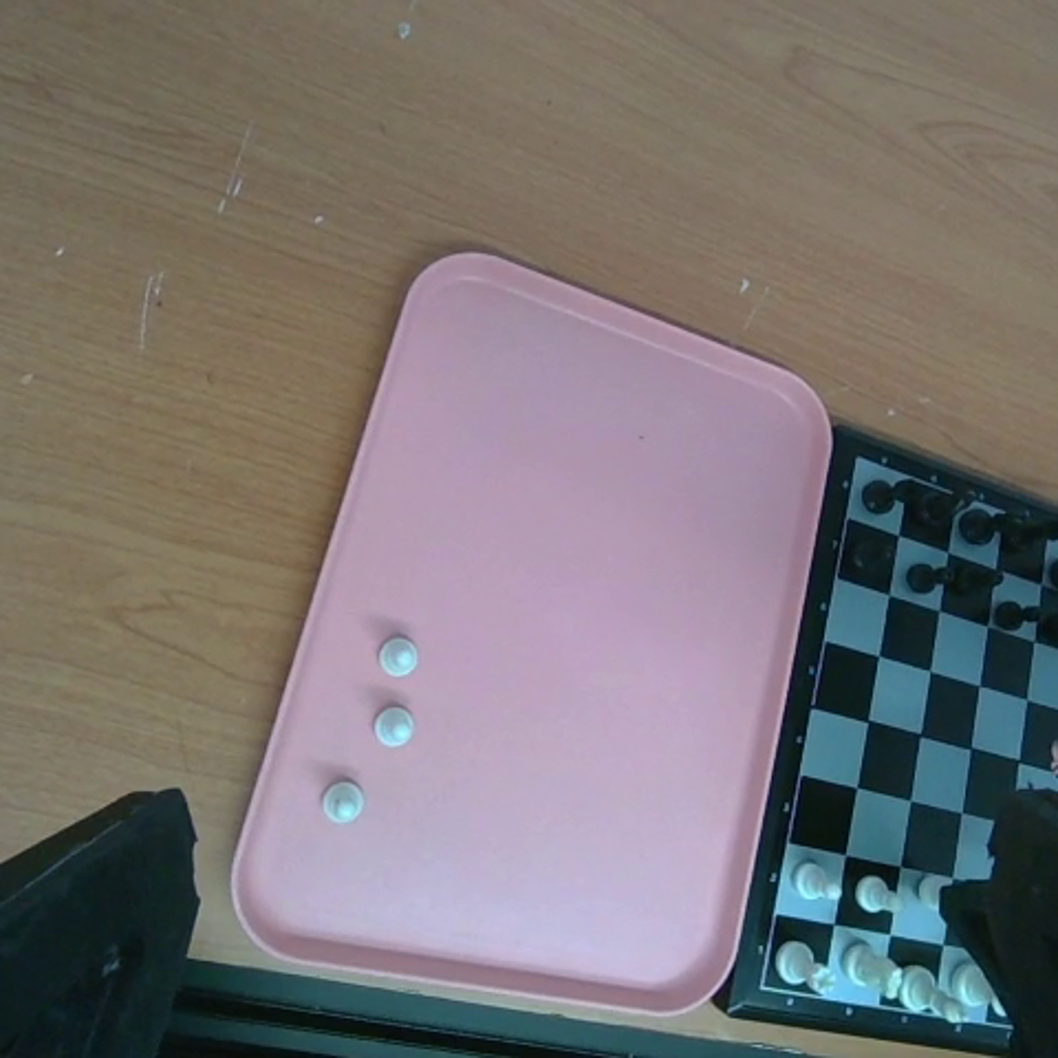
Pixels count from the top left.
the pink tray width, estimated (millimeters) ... 218
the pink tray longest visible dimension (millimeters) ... 307
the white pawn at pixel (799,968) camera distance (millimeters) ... 382
